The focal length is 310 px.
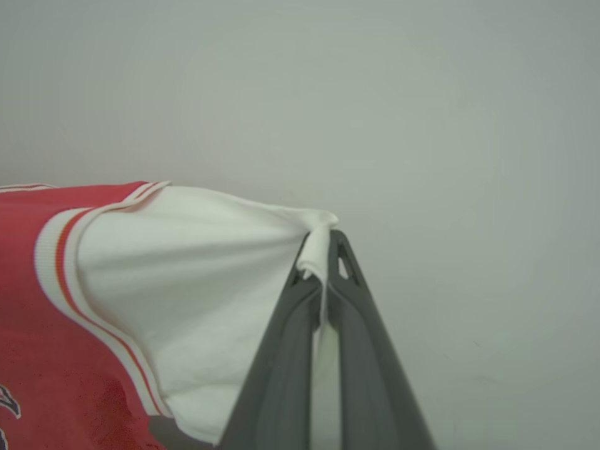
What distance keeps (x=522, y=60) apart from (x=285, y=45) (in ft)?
0.537

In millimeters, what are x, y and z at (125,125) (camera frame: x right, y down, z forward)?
(-129, -74, 233)

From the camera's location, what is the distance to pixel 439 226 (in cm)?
25.0

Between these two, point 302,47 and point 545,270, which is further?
point 545,270

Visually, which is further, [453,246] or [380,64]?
[453,246]

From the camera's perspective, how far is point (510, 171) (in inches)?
8.94

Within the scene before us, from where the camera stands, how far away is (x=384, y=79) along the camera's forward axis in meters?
0.208

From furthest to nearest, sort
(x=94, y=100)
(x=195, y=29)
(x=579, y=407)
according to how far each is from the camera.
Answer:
(x=579, y=407)
(x=94, y=100)
(x=195, y=29)

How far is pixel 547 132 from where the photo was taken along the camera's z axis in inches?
8.41

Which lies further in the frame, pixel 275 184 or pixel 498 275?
pixel 498 275

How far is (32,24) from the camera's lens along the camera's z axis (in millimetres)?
208

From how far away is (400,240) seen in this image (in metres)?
0.258

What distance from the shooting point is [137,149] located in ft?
0.786

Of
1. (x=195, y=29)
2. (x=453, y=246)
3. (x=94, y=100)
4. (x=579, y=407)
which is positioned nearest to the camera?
(x=195, y=29)

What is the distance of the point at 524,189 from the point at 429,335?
0.167m

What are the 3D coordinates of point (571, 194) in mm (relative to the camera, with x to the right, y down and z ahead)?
(224, -26, 232)

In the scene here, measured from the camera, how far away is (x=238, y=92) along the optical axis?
0.218 metres

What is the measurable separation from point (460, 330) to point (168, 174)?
30.8 cm

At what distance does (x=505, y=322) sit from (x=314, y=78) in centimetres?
29.2

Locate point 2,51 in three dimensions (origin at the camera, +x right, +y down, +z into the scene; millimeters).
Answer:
(-211, -123, 217)

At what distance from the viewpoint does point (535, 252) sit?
0.840ft

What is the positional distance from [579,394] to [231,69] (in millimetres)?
511

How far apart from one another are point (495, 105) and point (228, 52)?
19.2 cm
